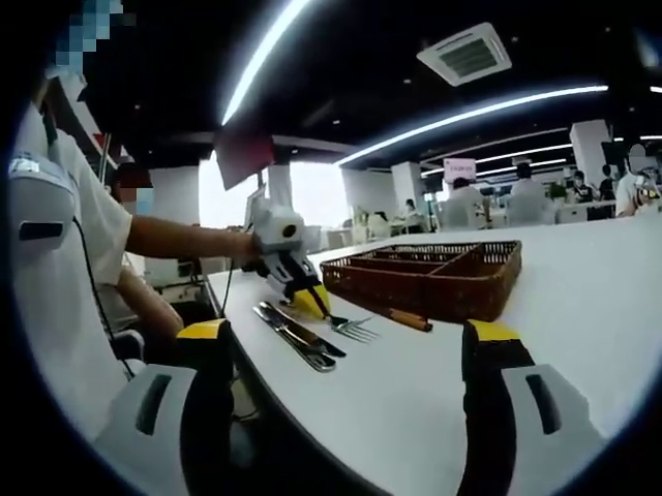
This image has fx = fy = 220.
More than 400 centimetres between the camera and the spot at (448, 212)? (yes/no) no
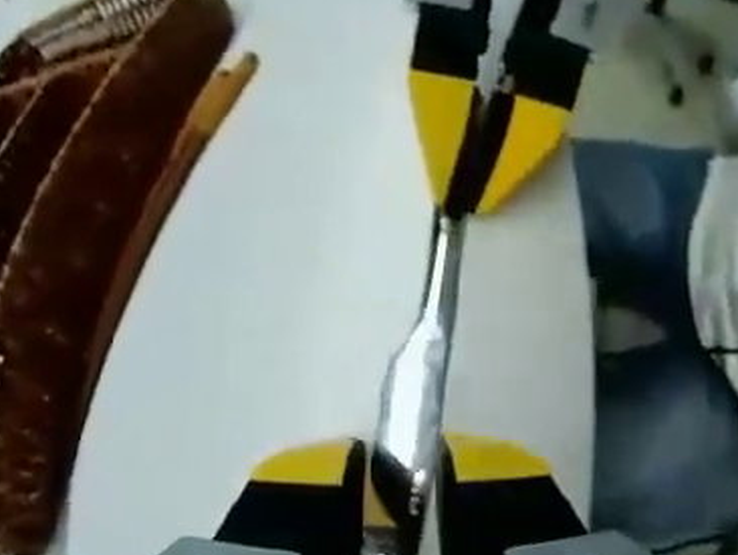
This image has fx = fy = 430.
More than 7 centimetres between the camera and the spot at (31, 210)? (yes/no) yes
